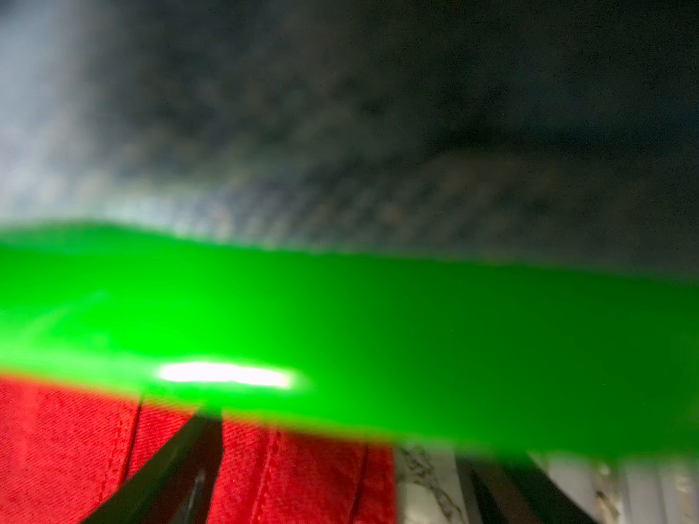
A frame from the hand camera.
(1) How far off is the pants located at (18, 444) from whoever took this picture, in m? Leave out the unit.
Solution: 0.133
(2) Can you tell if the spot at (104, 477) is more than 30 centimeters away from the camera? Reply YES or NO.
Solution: NO.
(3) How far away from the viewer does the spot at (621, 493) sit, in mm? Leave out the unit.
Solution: 96
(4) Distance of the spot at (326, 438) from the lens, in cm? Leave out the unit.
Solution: 10.3
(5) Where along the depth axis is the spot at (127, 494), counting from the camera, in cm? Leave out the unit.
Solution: 5.9
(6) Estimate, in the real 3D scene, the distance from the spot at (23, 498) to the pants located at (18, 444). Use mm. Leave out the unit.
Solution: 22
